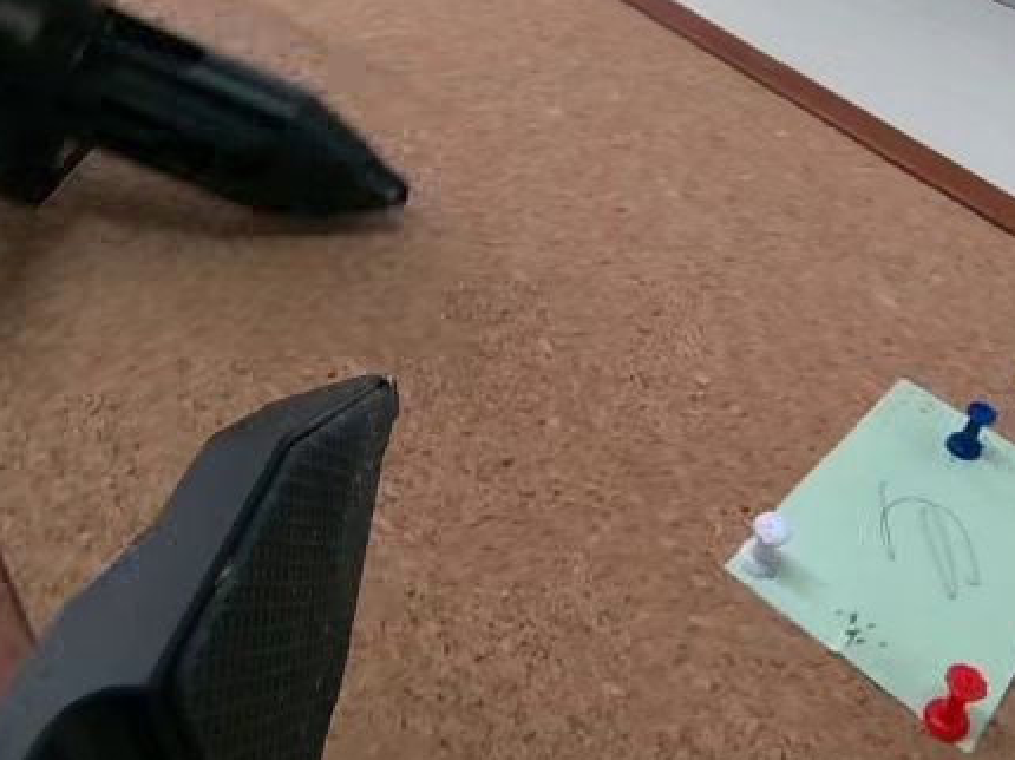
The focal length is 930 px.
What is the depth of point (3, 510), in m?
0.156
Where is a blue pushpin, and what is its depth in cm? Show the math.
Location: (973, 433)
Edges: (957, 455), (991, 404)
Span in the image = sqrt((991 - 957)^2 + (455 - 404)^2) = 61 px
Real span: about 1.3 cm
Depth = focal length * real span / span in the image = 930 * 1.3 / 61 = 19.8 cm
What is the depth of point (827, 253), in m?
0.250
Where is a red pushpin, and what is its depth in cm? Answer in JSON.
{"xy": [954, 699], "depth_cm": 14.6}
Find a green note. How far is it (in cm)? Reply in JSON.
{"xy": [907, 553], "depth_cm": 17.4}
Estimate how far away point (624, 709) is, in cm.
14.5
